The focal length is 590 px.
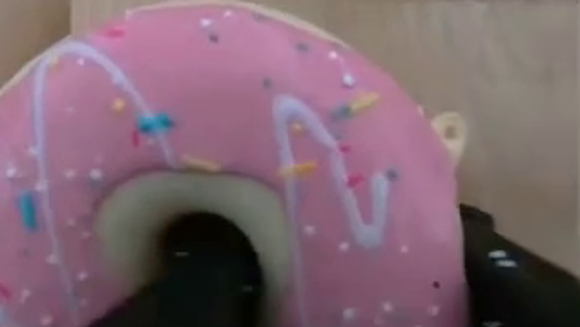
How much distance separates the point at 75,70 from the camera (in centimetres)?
7.6

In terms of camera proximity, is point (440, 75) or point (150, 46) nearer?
point (150, 46)

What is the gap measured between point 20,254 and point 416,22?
7.4 cm

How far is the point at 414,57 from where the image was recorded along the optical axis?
10.5 centimetres

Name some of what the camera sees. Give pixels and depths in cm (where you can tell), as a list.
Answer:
- ring (360, 238)
- pink sprinkled donut (212, 165): 7.6 cm

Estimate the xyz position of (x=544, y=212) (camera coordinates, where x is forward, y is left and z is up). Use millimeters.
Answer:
(106, -46, -9)

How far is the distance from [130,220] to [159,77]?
0.02m

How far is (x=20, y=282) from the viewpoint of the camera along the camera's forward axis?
79mm

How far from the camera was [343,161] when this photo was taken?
7.5 centimetres

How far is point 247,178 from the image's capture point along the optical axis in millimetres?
76

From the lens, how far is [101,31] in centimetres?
7.8

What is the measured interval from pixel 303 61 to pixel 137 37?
0.87 inches

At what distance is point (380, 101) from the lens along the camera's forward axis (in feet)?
0.25

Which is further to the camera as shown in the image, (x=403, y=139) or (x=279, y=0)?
(x=279, y=0)

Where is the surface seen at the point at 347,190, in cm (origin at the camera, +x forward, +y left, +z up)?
(7.5, -0.7, -0.3)

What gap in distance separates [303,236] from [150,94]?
0.088 ft

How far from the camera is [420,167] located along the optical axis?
77 millimetres
